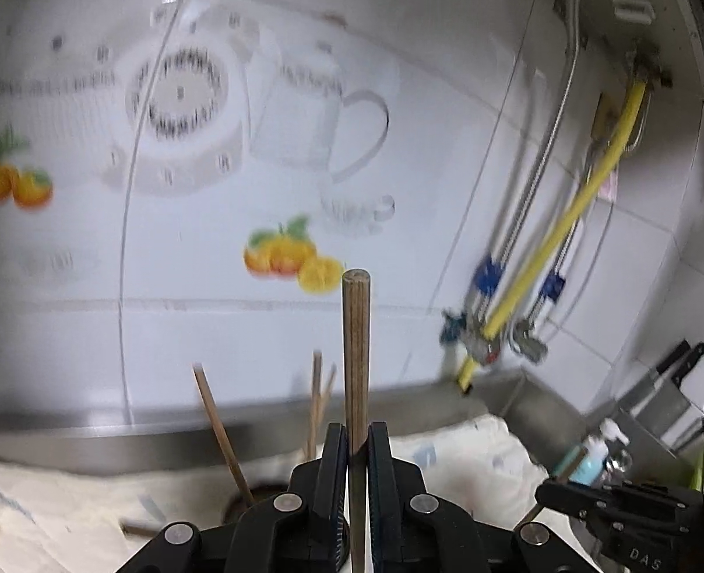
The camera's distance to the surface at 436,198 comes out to 36cm.
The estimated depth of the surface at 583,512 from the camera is 16cm.
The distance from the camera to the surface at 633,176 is 45cm.
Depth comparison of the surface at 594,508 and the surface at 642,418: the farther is the surface at 642,418.
